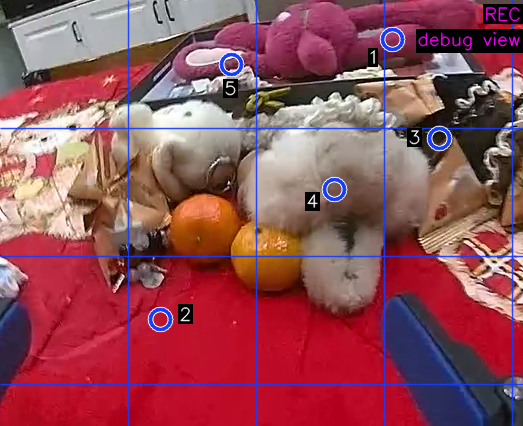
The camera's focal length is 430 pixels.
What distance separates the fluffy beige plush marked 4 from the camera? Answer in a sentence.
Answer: Along the camera's viewing axis, the fluffy beige plush marked 4 is 7.7 in out.
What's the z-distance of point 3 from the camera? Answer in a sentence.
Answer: The scene depth at point 3 is 9.3 in.
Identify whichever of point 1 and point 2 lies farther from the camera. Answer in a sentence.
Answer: In terms of distance to the camera, between point 1 and point 2 the larger belongs to point 1.
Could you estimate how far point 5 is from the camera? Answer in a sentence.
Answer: The distance from the camera to point 5 is 16.5 in.
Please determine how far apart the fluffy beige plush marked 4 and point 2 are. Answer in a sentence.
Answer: The distance from the fluffy beige plush marked 4 to point 2 is 4.3 in.
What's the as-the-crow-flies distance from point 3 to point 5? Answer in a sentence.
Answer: Between point 3 and point 5, the distance is 9.9 in.
